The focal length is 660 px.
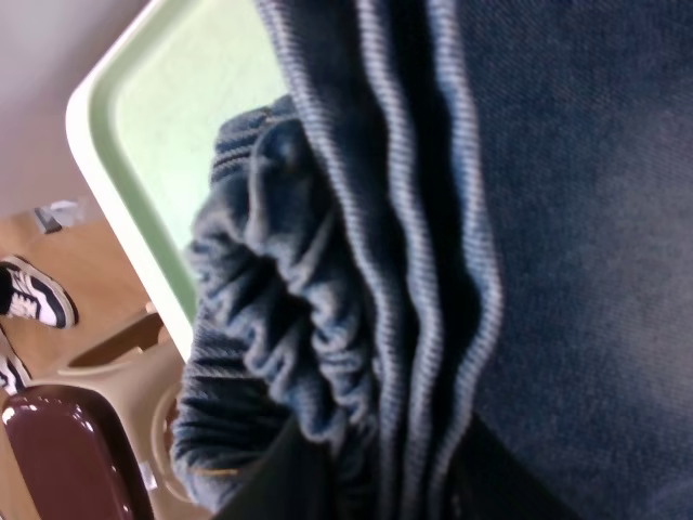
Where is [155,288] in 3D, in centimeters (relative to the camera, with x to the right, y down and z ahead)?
(-10.2, 1.7, 35.5)

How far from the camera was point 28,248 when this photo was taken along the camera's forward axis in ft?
5.021

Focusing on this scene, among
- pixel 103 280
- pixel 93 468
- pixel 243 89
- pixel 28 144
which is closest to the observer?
pixel 243 89

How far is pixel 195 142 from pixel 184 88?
0.025 meters

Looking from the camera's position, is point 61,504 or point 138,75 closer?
point 138,75

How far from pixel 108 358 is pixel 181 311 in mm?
850

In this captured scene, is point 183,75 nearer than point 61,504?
Yes

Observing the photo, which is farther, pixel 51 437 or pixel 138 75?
pixel 51 437

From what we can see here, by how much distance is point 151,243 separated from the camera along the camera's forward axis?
344 millimetres

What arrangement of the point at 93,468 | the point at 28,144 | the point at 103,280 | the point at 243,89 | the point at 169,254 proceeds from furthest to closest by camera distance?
the point at 103,280
the point at 93,468
the point at 28,144
the point at 169,254
the point at 243,89

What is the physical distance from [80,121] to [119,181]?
0.132ft

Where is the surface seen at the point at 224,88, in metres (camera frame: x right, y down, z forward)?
(-0.055, -0.077, 0.299)

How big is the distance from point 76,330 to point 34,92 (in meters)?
1.286

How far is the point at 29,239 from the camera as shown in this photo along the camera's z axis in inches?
59.71

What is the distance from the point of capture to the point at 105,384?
903 millimetres

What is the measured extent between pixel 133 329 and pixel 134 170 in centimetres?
88.5

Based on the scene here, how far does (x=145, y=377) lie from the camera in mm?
948

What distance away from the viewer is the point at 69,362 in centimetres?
102.6

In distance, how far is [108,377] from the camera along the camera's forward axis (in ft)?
3.007

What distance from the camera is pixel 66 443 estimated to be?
3.009 ft

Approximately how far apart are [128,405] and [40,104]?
61.5cm

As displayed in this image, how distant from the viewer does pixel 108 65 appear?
0.333m

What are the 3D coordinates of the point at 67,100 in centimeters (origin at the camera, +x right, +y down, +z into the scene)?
(-16.4, -9.3, 39.2)
